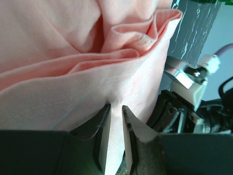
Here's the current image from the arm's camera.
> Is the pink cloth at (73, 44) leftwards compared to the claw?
yes
